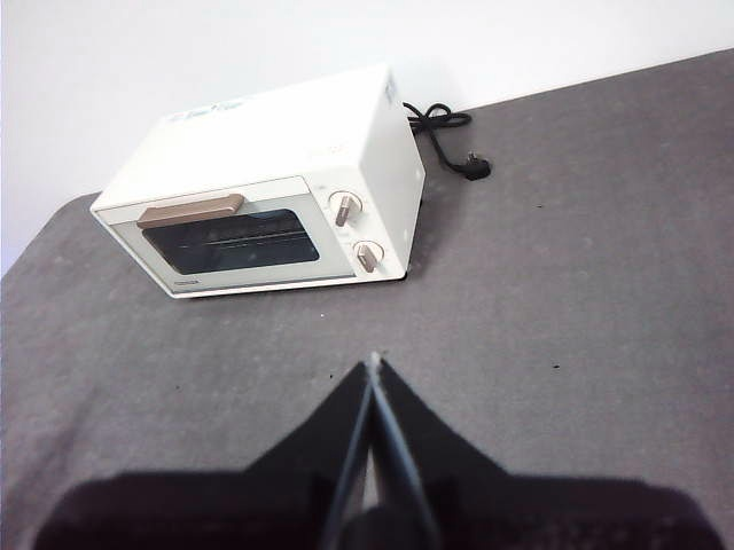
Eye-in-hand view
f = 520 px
For my depth test, please say which of the surface at (244, 171) and the surface at (304, 424) is the farther object. Answer: The surface at (244, 171).
Need depth of the surface at (442, 309) from the camera. I need it in cm. Answer: 61.7 centimetres.
distance from camera to the surface at (686, 220) in cm? Answer: 59.0 centimetres.
The surface at (203, 157) — depth in cm? Answer: 62.3 centimetres.
Let me know the depth of the surface at (432, 290). I need it in cm. Answer: 64.3 centimetres.
So how far is the surface at (304, 424) from the surface at (266, 274) in cm? Answer: 60.6 centimetres.
